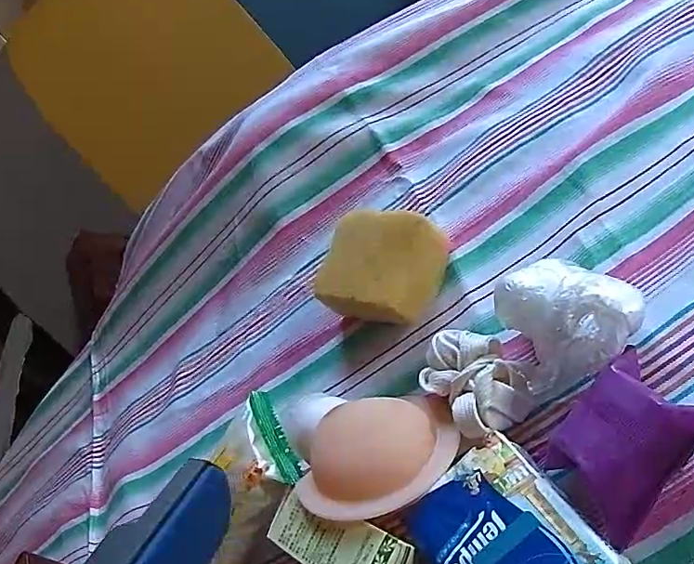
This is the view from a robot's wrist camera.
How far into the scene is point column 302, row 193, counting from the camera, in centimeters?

It's 40.8 centimeters away.

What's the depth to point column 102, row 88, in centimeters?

I'd say 87.5 centimeters.

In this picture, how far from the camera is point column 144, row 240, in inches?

It's 21.3 inches away.

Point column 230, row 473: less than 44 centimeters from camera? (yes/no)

Yes

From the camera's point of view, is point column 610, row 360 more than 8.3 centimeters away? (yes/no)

Yes

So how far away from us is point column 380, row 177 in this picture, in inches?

Looks like 15.1 inches.

